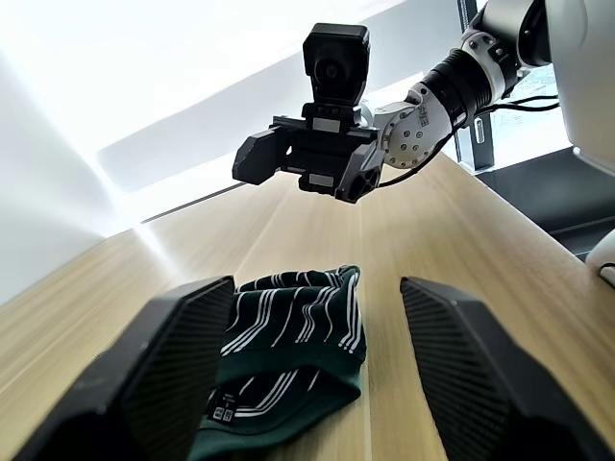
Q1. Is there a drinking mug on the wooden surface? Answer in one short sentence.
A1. No, there is no mug on the wooden surface.

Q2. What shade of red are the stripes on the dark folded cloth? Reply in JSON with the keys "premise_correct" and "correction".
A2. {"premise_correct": false, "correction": "The stripes on the dark folded cloth are white, not red."}

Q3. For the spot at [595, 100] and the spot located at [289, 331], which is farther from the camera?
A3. Probably the spot located at [289, 331].

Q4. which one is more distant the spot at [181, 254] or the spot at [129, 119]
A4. The spot at [129, 119] is further.

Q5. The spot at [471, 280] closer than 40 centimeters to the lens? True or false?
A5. True.

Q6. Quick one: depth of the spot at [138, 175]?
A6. Depth: 90.9 centimeters.

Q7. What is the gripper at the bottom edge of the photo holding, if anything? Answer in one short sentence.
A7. It isn't holding anything, as its jaws are open.

